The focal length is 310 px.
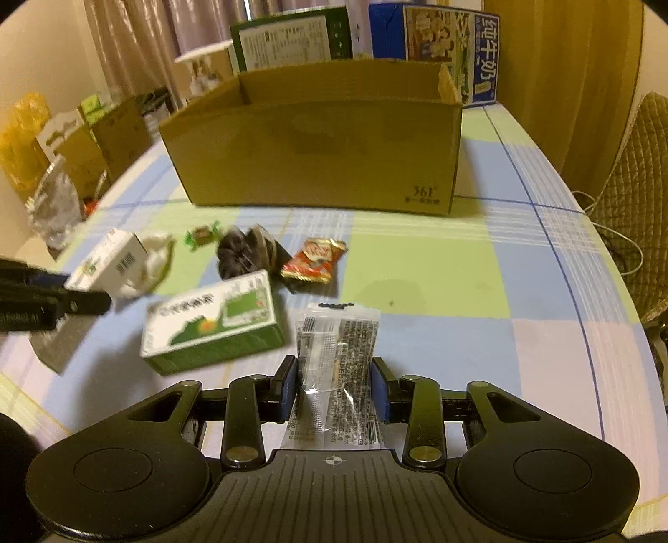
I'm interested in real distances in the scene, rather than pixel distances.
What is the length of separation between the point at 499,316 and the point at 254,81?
494 millimetres

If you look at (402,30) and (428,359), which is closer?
(428,359)

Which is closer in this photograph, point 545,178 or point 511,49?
point 545,178

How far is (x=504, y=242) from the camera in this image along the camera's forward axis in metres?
0.291

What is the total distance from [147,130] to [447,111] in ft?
5.064

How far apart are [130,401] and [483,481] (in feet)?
0.894

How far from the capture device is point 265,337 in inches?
8.98

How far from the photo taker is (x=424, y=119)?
0.789 ft

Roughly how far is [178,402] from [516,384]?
0.721 ft

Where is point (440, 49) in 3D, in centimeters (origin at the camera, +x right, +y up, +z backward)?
(19.2, 43.0, -41.4)

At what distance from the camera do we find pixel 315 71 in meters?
0.396

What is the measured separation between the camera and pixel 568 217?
30.7 cm

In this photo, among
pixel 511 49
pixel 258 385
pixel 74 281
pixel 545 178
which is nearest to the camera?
pixel 258 385

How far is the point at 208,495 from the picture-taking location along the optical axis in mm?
45

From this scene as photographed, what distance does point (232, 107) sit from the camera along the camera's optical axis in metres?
0.426

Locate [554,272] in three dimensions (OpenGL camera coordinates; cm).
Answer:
(22.1, 1.6, -25.7)

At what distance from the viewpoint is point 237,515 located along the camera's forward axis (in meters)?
0.040

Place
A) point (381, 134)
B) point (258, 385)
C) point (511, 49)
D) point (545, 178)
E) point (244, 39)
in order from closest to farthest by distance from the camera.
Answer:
point (258, 385) → point (381, 134) → point (545, 178) → point (244, 39) → point (511, 49)

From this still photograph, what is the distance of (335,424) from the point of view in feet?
0.409

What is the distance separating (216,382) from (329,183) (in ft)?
0.750

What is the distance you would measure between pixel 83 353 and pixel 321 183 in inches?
12.69

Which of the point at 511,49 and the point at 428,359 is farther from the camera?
the point at 511,49

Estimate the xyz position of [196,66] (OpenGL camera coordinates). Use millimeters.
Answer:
(-270, 438, -454)
